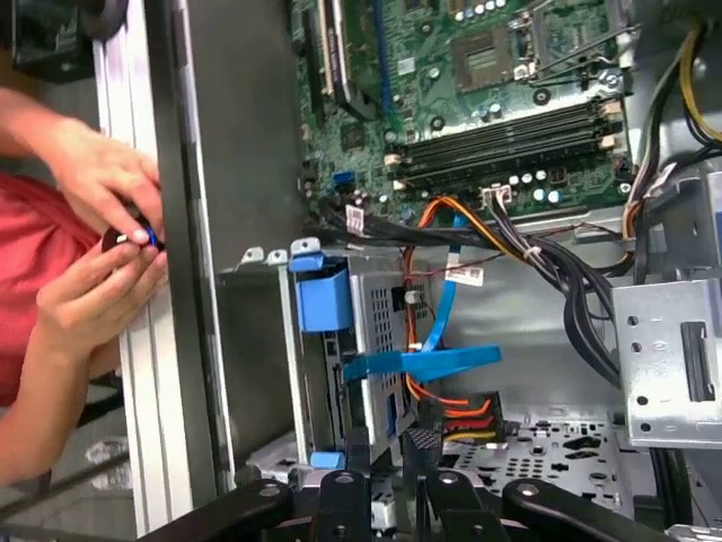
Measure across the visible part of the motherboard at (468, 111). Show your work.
True span ~ 24.9 cm
Edge pixels: (301, 111), (623, 111)
Span in pixels = 623 - 301 = 322 px
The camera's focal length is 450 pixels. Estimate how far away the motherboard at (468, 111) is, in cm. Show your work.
Depth = focal length * true span / span in pixels = 450 * 24.9 / 322 = 34.8 cm
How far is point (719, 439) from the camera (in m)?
0.158
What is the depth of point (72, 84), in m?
1.831
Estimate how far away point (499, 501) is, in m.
0.112
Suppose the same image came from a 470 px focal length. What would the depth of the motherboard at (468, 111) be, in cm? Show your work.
Depth = focal length * true span / span in pixels = 470 * 24.9 / 322 = 36.3 cm
